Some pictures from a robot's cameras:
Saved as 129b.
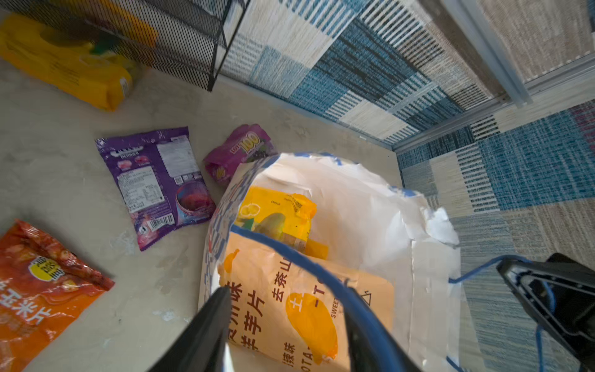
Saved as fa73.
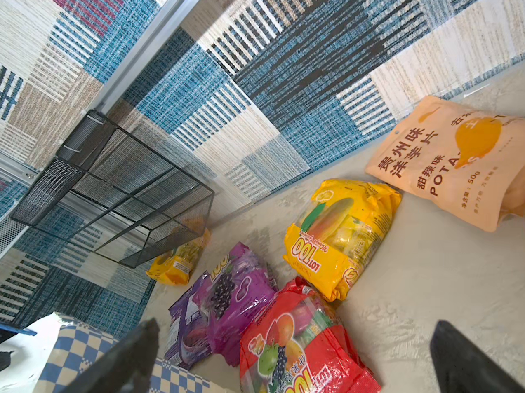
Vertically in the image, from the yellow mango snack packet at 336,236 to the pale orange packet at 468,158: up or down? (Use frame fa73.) Up
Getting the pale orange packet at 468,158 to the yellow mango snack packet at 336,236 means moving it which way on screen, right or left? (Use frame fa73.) Left
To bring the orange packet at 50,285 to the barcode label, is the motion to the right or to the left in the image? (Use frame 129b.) Right
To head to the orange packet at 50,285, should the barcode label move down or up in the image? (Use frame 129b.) Down
